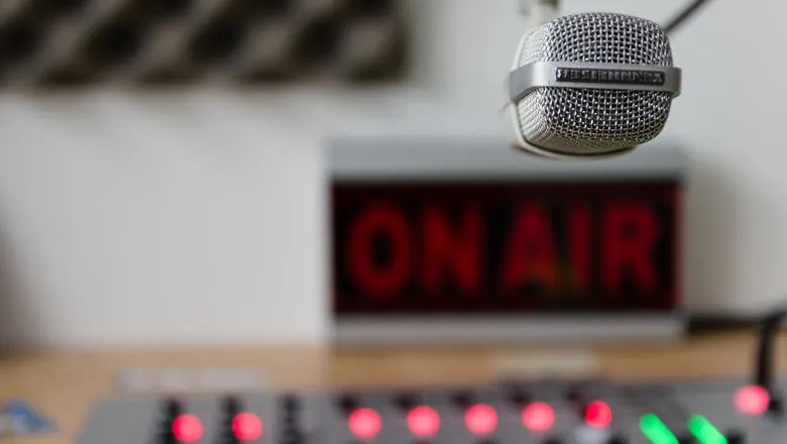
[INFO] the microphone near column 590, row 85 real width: 2.2 in
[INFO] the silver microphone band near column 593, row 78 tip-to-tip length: 2.2 in
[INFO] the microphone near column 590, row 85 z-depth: 16.8 in
